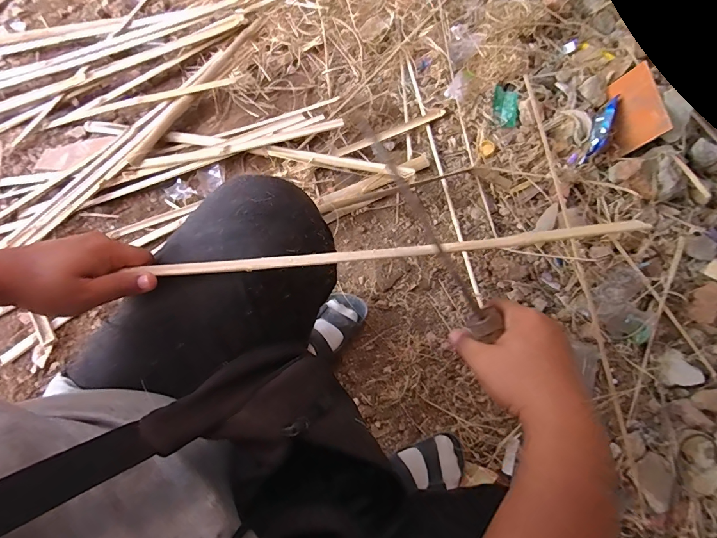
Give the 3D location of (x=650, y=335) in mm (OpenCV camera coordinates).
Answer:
(585, 134, 745)

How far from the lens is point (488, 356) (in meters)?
0.313

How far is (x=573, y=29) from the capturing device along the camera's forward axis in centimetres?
105.4

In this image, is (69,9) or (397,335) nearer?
(397,335)

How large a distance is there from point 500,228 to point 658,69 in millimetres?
641

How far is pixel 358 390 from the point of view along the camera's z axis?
745mm

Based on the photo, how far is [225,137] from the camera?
0.957 metres

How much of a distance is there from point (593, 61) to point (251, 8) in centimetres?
95.5

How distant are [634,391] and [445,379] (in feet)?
1.229

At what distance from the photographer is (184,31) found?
3.545ft

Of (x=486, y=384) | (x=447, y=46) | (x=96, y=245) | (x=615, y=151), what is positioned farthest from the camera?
(x=447, y=46)

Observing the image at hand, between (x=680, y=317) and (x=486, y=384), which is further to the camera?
(x=680, y=317)

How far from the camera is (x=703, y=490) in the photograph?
657mm

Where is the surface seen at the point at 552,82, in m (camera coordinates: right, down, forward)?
(0.484, -0.463, 0.924)

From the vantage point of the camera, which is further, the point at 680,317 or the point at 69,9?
the point at 69,9

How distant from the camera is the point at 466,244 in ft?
1.183

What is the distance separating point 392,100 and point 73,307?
0.890 metres

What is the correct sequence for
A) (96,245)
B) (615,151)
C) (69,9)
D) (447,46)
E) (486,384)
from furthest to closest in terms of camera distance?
(69,9)
(447,46)
(615,151)
(96,245)
(486,384)

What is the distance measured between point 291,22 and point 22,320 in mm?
1002

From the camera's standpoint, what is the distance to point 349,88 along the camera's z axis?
104.5 centimetres

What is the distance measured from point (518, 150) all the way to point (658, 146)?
30.7 cm

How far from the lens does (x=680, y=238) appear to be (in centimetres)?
80.5

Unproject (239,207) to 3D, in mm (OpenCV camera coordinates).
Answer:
(-122, -63, 382)
